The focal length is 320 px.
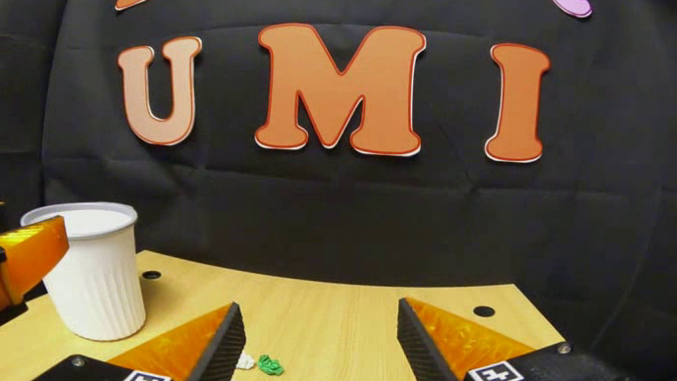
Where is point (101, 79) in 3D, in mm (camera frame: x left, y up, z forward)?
(601, 312, 583)

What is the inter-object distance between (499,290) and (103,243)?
738mm

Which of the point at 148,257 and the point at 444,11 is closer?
the point at 444,11

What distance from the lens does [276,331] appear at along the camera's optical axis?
0.50 metres

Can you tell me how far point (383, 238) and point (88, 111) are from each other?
31.41 inches

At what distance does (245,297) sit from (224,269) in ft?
0.46

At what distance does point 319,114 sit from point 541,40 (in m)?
0.50

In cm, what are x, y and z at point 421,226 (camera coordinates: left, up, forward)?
(-16.5, -8.2, 60.5)

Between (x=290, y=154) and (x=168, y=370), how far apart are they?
54.5 centimetres

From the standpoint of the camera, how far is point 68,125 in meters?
0.60

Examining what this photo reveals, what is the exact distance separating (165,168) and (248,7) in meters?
0.45

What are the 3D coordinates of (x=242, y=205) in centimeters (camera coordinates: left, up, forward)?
(20.3, -3.9, 64.7)

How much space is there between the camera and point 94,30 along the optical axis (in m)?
0.55

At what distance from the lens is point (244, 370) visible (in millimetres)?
386

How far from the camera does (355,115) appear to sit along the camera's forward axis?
55.8 cm

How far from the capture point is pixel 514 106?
0.52 m

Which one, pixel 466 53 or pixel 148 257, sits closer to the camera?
pixel 466 53

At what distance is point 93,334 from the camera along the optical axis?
1.154ft

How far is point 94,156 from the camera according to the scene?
626 millimetres

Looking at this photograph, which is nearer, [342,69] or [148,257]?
[342,69]

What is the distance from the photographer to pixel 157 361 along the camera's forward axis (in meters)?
0.08
